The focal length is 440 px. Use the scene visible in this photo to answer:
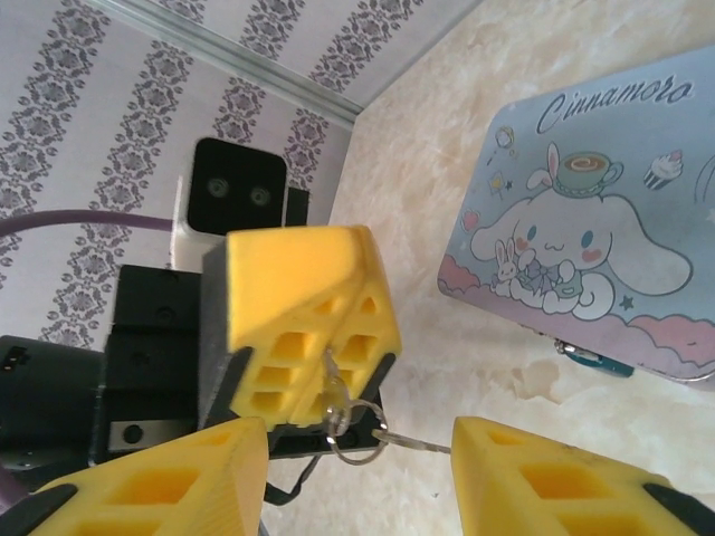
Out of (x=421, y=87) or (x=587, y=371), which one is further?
(x=421, y=87)

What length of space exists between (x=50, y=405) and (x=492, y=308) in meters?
0.212

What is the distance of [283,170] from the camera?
0.650ft

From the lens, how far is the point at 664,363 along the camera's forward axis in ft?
0.497

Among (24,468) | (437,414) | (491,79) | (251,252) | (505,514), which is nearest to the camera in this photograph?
(505,514)

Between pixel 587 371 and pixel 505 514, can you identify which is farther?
pixel 587 371

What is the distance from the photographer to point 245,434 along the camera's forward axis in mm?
81

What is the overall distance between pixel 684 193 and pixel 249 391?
0.553 feet

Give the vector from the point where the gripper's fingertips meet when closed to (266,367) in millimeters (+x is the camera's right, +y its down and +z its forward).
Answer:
(-25, -10, 23)

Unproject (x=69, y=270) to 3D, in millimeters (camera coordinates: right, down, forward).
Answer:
(-442, -3, 669)

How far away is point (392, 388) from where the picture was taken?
0.441m

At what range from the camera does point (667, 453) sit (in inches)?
8.21

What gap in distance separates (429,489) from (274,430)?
0.264 metres

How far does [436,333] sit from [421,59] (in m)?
0.429

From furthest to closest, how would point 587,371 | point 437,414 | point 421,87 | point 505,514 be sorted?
point 421,87, point 437,414, point 587,371, point 505,514

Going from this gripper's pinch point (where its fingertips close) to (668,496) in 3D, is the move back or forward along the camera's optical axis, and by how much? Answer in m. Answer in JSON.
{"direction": "back", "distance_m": 0.033}

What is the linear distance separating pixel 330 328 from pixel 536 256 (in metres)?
0.147

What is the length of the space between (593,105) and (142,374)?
231mm

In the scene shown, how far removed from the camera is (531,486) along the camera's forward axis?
0.065m

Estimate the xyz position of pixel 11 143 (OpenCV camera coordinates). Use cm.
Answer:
(-51.6, -19.3, 64.8)

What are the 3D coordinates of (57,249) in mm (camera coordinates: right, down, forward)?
(-458, -35, 664)

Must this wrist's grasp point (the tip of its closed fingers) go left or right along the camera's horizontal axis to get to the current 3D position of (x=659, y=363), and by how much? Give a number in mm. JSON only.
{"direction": "right", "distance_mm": 106}

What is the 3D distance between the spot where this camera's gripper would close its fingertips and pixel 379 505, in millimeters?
356

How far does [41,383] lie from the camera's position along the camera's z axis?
0.604ft

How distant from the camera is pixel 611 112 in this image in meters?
0.203

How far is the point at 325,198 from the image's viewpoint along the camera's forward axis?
85.7 centimetres

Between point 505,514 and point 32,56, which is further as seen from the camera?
point 32,56
